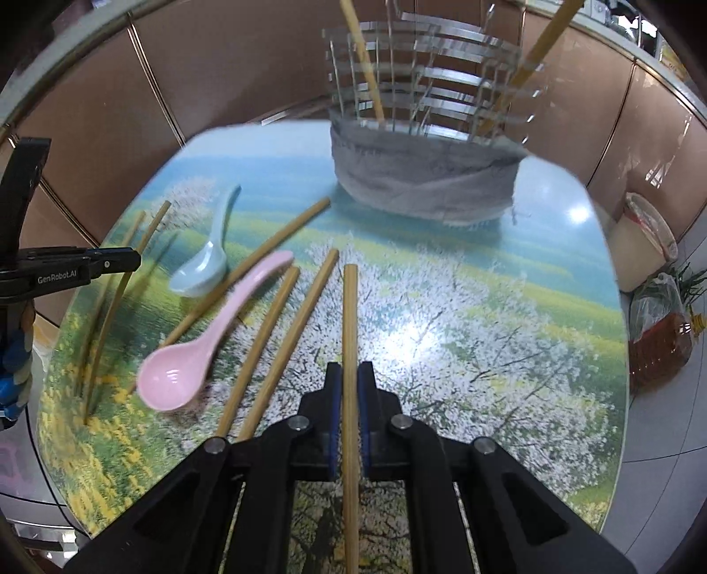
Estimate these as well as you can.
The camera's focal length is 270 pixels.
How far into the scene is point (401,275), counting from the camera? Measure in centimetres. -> 19.0 centimetres.
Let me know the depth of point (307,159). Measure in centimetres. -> I'd say 27.0 centimetres.
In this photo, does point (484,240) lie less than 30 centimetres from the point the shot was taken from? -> yes
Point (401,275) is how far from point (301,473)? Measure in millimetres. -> Just about 150 millimetres.
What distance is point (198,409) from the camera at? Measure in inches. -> Somewhere near 6.1 inches.
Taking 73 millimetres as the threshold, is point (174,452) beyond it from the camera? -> yes
